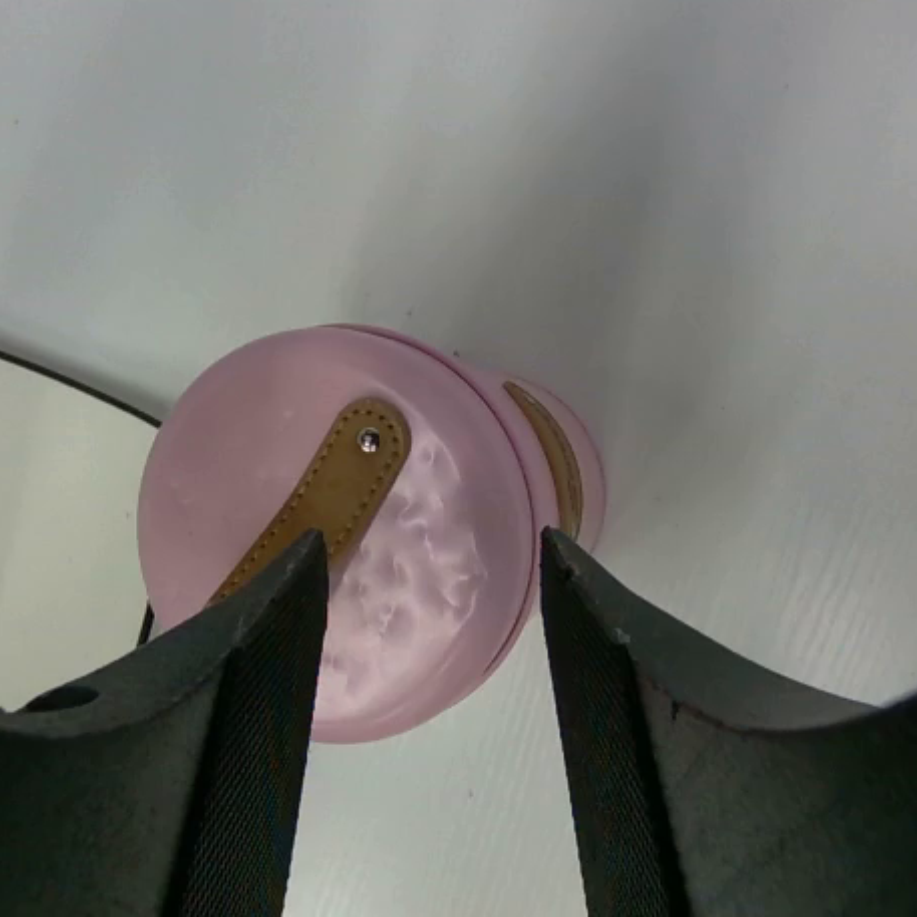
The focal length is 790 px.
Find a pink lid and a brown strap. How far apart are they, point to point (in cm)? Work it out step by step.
Pink lid: at (428, 606), depth ~ 18.1 cm
Brown strap: at (348, 480), depth ~ 18.6 cm
Difference across the image ~ 3.5 cm
Depth difference = 18.6 - 18.1 = 0.5 cm
Straight-line distance = sqrt(difference across the image**2 + depth difference**2) = sqrt(3.5**2 + 0.5**2) = 3.5 cm
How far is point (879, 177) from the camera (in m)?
0.292
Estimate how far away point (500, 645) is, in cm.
18.2
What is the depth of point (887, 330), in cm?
29.2
